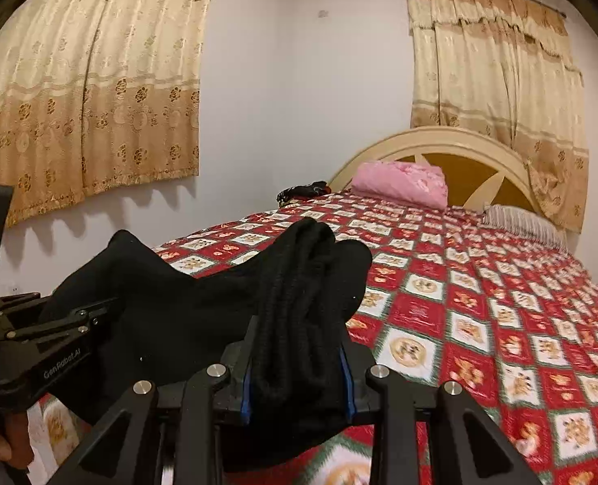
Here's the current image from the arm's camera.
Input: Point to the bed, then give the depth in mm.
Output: (x=496, y=303), 381 millimeters
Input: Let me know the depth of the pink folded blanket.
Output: 1294 millimeters
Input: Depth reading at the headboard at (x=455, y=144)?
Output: 1365 millimeters
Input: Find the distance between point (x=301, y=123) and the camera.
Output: 1964 millimeters
